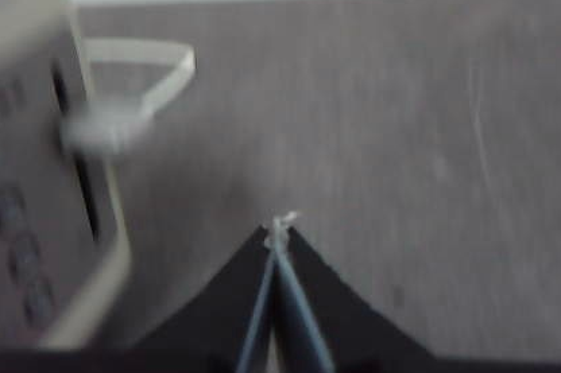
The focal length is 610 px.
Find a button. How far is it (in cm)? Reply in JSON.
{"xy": [37, 296], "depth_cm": 21.6}
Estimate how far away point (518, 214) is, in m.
0.35
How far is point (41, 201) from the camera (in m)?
0.21
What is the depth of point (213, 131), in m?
0.46
